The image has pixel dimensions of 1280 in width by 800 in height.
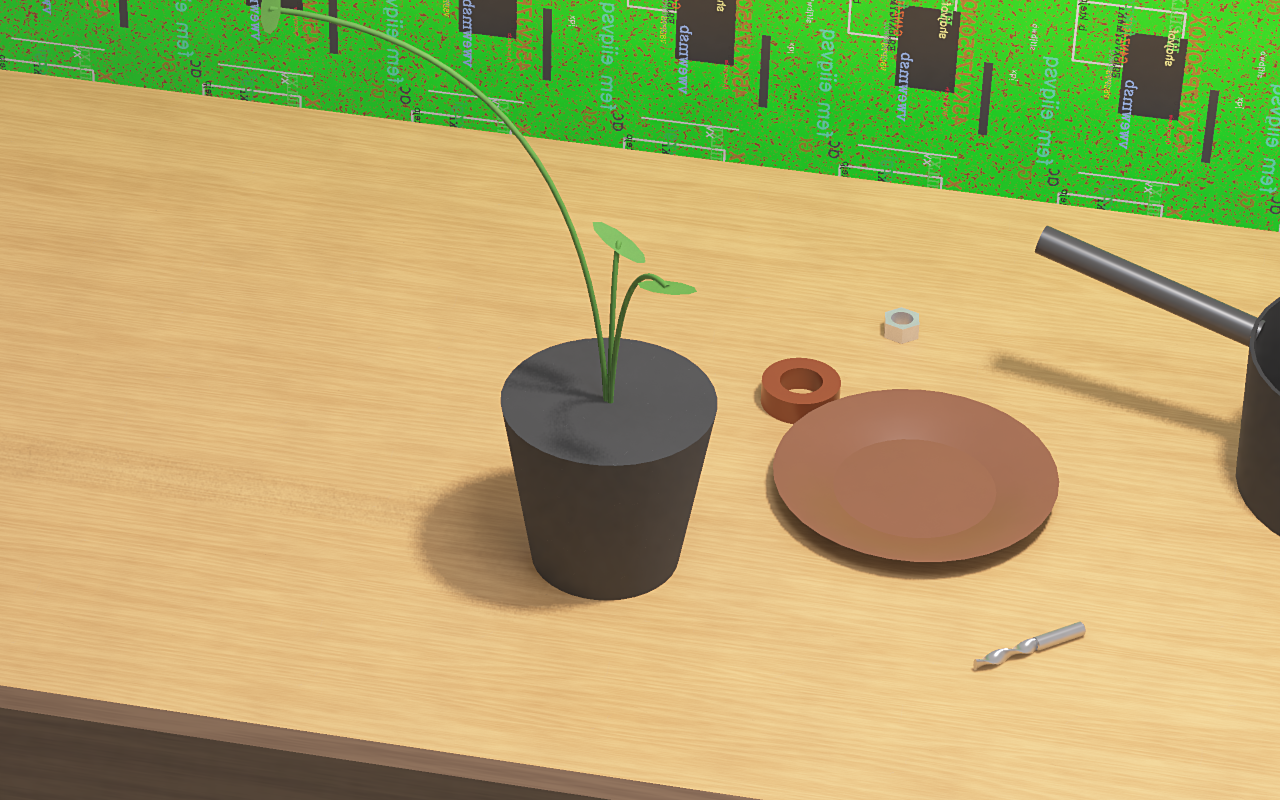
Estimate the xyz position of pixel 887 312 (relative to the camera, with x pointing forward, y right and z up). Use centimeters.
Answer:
(302.9, 18.8, 6.6)

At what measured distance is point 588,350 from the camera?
2.772 m

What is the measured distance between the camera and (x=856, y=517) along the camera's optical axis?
2.838 m

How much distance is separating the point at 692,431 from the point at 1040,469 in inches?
12.11

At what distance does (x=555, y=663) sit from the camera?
2.706 meters

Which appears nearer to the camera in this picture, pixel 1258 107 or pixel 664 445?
pixel 664 445

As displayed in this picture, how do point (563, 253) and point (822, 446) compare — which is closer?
point (822, 446)

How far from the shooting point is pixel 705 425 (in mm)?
2704

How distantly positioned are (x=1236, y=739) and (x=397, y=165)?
90.4 cm

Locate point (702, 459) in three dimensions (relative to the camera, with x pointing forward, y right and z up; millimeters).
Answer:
(2724, 43, -41)

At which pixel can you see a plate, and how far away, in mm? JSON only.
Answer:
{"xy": [916, 475], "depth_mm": 2880}

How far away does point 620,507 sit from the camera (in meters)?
2.695

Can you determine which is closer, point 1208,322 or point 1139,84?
point 1208,322

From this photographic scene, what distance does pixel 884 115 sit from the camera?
328.6cm

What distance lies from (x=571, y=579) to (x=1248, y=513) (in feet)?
1.630

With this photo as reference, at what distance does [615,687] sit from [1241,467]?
50.5 centimetres

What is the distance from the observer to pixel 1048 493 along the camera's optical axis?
9.338ft

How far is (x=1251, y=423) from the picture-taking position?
9.294 feet
